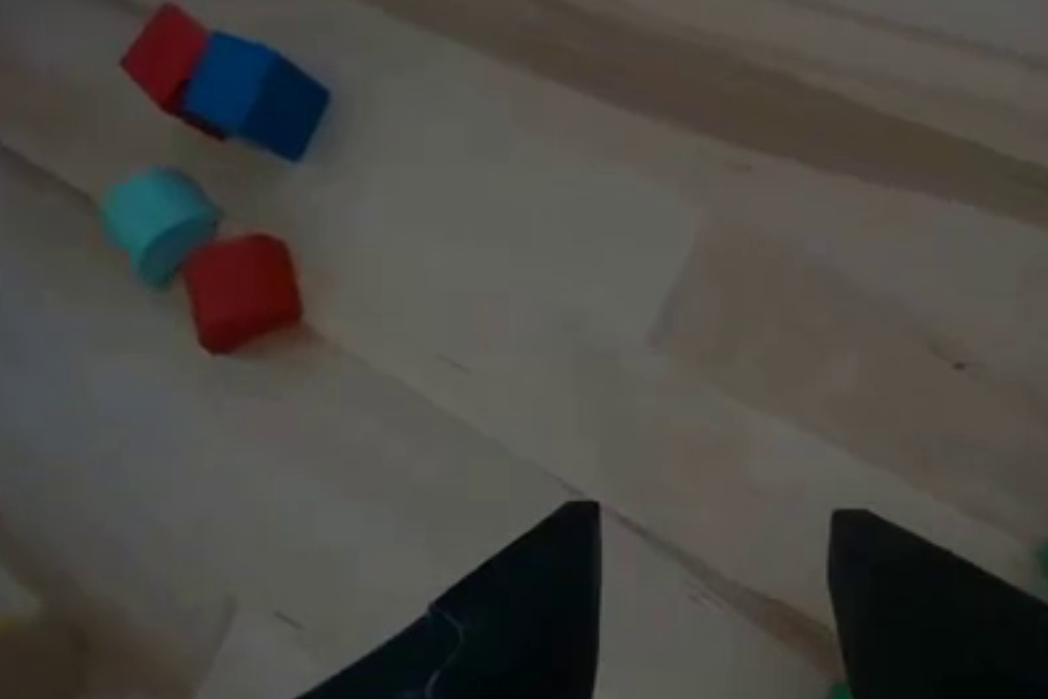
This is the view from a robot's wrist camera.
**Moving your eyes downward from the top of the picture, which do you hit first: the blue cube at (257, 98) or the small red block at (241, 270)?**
the blue cube

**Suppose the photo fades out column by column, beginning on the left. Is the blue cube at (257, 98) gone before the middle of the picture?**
yes

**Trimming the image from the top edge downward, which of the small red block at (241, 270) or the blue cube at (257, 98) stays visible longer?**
the small red block

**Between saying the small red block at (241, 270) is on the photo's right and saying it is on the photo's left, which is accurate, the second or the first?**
the second

